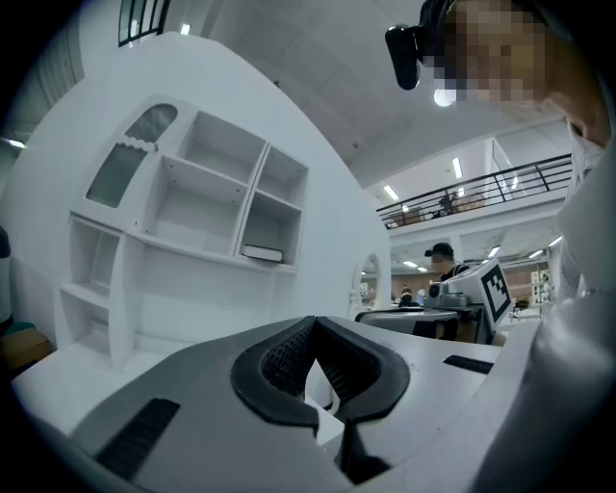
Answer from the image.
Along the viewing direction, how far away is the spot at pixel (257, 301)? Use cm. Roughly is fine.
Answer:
I'd estimate 78 centimeters.
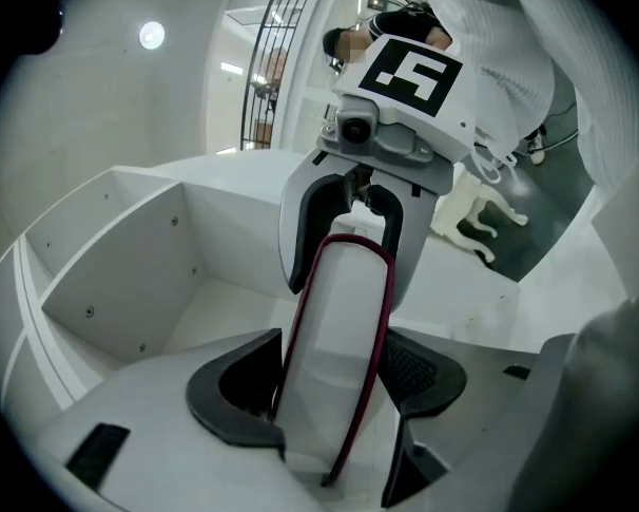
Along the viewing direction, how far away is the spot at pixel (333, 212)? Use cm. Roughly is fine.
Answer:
I'd estimate 14 centimeters.
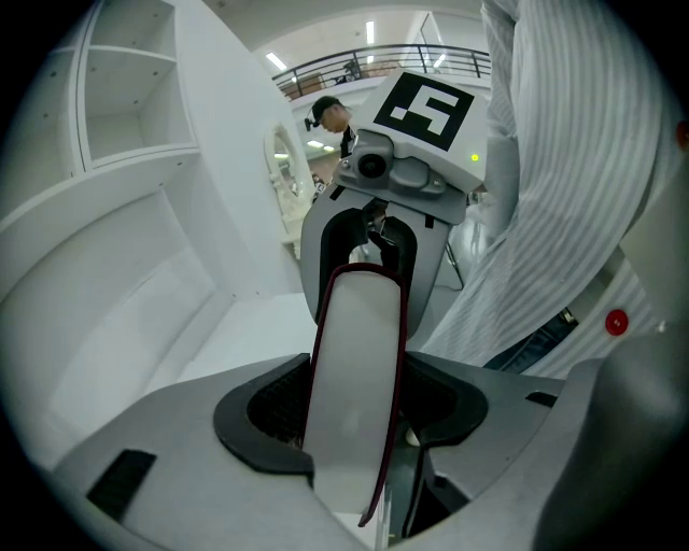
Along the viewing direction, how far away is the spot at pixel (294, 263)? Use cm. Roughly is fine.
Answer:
I'd estimate 122 centimeters.
